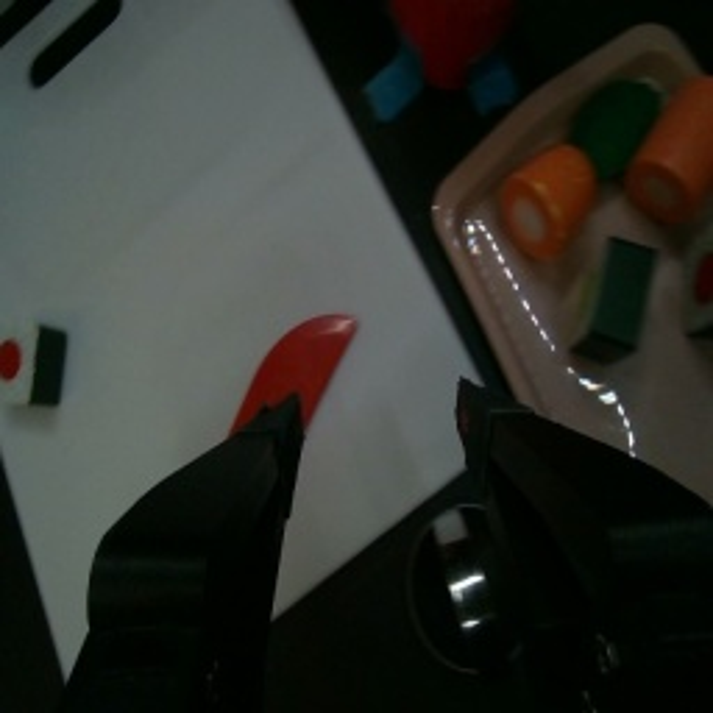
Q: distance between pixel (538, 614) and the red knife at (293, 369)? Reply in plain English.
As the crow flies, pixel (538, 614) to the red knife at (293, 369) is 17.2cm.
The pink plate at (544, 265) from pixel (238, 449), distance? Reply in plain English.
The estimated distance from pixel (238, 449) to the pink plate at (544, 265) is 19.1cm.
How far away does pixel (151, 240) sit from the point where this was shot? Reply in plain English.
The camera depth at pixel (151, 240) is 27.6cm.
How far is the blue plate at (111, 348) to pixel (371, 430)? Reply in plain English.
I can't tell, because I don't see any blue plate.
